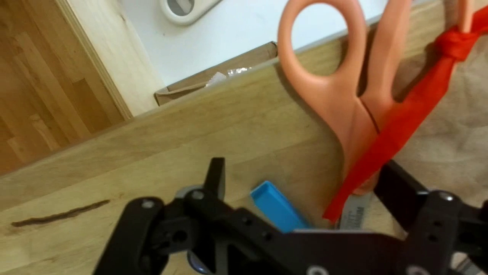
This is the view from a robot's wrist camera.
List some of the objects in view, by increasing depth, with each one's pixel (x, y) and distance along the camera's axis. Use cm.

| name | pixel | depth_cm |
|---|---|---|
| red ribbon | [455, 46] | 12.8 |
| orange scissors | [356, 121] | 14.5 |
| brown paper | [448, 151] | 15.1 |
| cardboard box | [268, 51] | 31.7 |

